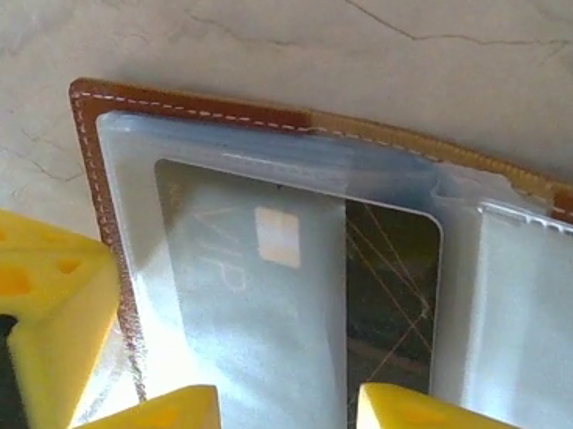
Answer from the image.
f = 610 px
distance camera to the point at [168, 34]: 11.8 centimeters.
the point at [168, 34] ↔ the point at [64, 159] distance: 5.8 centimeters.
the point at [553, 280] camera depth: 9.1 centimeters.
